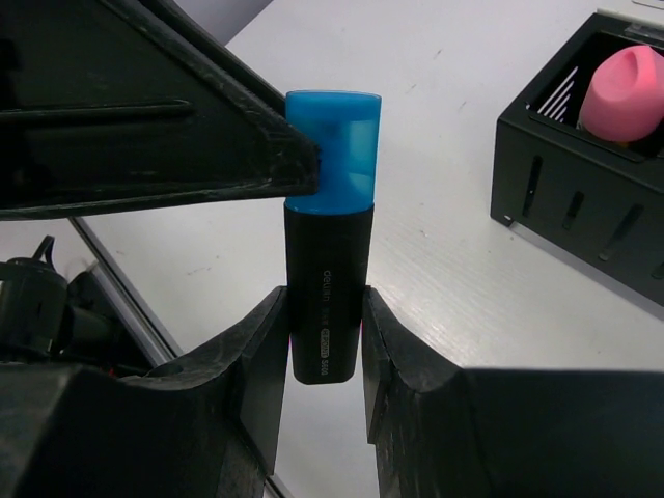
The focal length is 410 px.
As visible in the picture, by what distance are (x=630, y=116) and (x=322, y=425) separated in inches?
11.80

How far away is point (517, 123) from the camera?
25.0 centimetres

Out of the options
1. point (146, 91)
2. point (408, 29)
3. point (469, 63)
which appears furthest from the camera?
point (408, 29)

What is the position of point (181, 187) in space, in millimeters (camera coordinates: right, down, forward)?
(-41, -15, 103)

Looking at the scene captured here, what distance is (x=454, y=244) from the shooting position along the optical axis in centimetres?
36.5

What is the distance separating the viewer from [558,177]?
0.256 m

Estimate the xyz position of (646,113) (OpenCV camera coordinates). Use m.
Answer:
(0.165, -0.072, 0.218)

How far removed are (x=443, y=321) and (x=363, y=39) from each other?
1.230ft

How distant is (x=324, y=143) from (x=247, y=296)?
0.318m

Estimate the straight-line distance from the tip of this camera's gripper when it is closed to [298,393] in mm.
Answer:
228

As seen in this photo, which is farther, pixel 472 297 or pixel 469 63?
pixel 469 63

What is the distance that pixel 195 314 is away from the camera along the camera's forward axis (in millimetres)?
412

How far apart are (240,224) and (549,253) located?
0.305 m

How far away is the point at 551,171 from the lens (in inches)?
10.10

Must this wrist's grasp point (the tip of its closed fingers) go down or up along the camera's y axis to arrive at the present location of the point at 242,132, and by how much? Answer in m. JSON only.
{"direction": "up", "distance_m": 0.047}

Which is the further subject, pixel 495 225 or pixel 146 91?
pixel 495 225

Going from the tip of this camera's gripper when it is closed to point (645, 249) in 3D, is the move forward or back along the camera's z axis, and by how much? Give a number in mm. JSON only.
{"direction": "forward", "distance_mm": 99}

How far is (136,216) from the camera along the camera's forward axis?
49.9 centimetres

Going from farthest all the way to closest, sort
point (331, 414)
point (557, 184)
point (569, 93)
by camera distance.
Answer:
point (331, 414) → point (569, 93) → point (557, 184)

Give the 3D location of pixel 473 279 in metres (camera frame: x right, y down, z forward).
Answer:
(0.113, 0.029, 0.347)

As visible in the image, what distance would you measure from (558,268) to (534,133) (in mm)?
137

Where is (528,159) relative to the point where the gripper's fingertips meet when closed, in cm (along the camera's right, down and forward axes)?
(12.8, -7.6, 11.5)

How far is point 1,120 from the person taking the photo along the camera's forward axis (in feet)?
0.312

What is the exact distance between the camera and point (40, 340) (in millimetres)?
317

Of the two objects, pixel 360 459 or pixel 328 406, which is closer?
pixel 360 459

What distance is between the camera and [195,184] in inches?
4.09

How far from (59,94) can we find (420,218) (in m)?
0.322
